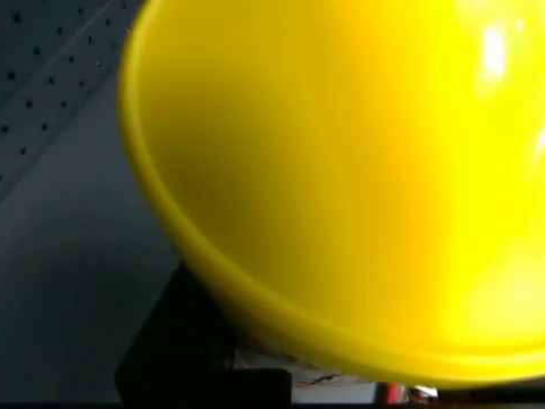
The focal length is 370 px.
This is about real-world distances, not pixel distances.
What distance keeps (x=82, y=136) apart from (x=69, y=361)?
0.174 m

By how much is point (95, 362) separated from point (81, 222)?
0.100m

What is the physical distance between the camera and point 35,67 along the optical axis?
27.5 centimetres

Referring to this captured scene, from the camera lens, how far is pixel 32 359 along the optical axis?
23.4 cm

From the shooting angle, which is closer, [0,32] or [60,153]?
[0,32]

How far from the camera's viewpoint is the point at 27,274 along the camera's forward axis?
259 millimetres

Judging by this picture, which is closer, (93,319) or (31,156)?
(93,319)

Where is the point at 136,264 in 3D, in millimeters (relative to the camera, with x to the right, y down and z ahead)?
(-95, 42, 267)

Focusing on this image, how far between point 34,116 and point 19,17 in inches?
2.60

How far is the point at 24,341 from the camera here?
23.9cm

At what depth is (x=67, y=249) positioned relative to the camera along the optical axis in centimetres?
26.8

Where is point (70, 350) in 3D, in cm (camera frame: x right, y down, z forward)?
(-12.5, 9.1, 23.8)

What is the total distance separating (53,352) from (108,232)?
83 millimetres

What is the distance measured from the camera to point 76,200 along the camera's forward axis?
285mm

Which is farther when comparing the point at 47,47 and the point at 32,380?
the point at 47,47

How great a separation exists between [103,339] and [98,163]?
136 mm

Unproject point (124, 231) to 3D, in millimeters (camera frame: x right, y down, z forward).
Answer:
(-107, 20, 278)

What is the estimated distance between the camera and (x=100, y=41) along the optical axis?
0.331 meters

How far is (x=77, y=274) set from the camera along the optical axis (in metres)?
0.261

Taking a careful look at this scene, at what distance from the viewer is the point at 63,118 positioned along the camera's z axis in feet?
1.031
